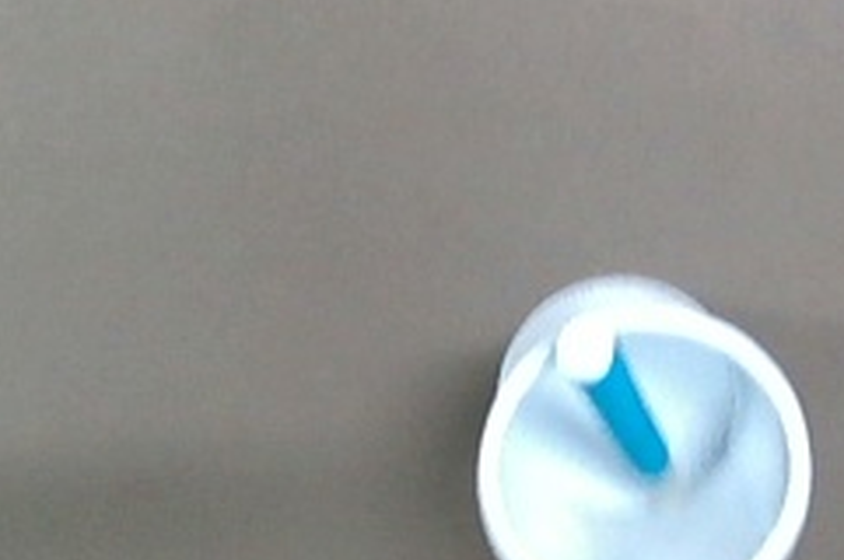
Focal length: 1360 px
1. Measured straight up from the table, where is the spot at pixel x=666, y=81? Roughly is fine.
0in
